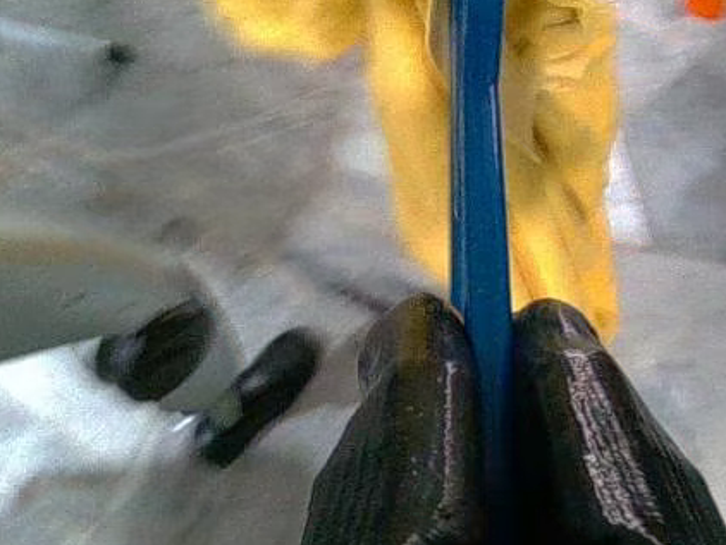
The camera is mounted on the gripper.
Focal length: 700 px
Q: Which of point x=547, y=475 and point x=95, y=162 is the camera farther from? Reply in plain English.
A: Between point x=547, y=475 and point x=95, y=162, the object deeper in the scene is point x=95, y=162.
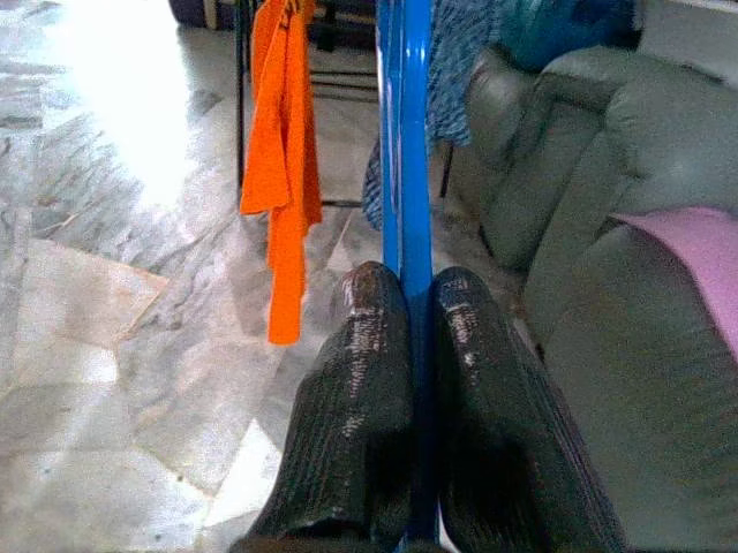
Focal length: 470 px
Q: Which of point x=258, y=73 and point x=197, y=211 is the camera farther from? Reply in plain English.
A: Between point x=258, y=73 and point x=197, y=211, the object deeper in the scene is point x=197, y=211.
